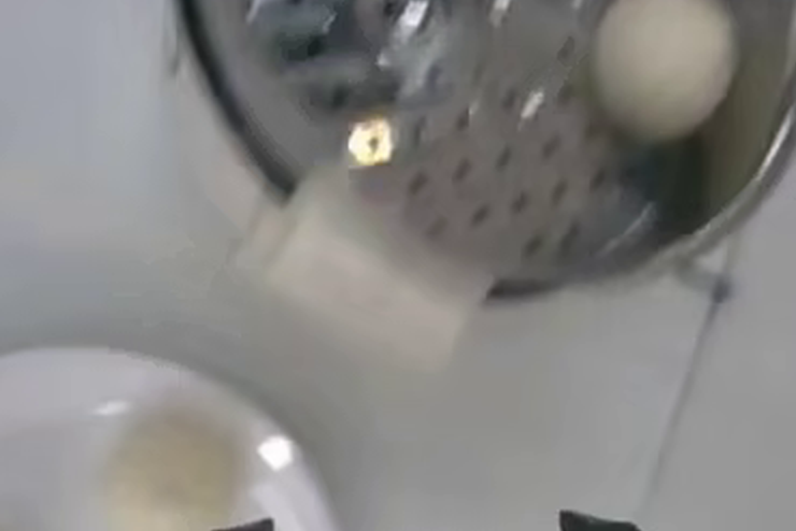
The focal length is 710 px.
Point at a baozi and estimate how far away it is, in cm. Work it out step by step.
Pixel: (661, 56)
Edges: (611, 8), (713, 110)
Span in the image = √((713 - 611)² + (110 - 8)²) = 144 px
True span ≈ 7.2 cm
Distance from the camera = focal length · true span / span in the image = 710 · 7.2 / 144 = 35.5 cm
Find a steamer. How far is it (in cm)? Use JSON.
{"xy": [513, 119], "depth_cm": 34.8}
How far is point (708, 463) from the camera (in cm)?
57.1
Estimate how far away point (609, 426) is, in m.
0.546
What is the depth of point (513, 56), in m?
0.347
